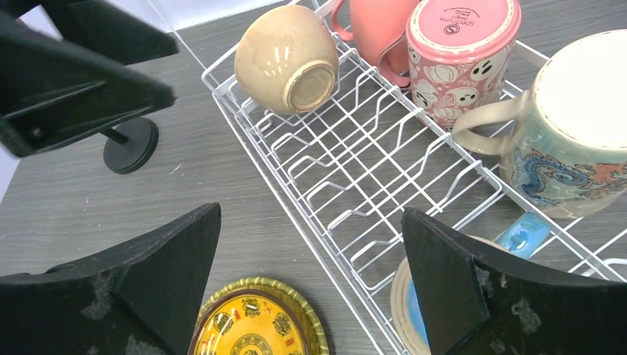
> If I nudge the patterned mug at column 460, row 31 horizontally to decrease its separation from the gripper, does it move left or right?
left
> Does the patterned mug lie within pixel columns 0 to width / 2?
no
